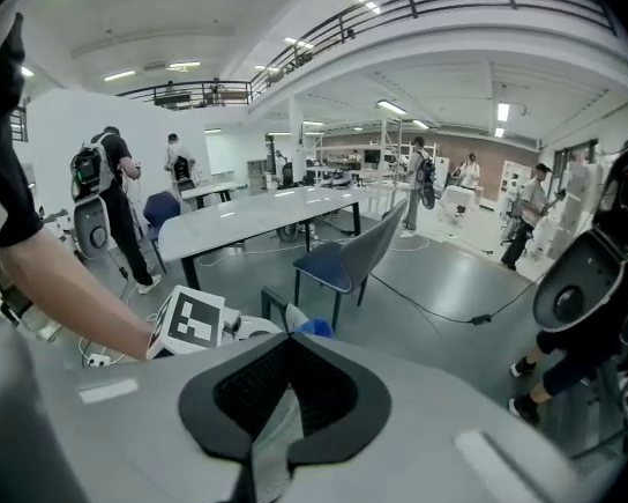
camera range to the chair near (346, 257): 0.642 meters.
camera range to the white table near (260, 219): 0.696 meters.
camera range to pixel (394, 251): 1.871 meters.
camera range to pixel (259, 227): 0.621 meters.
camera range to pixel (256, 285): 1.387 meters.
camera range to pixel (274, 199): 0.999 meters.
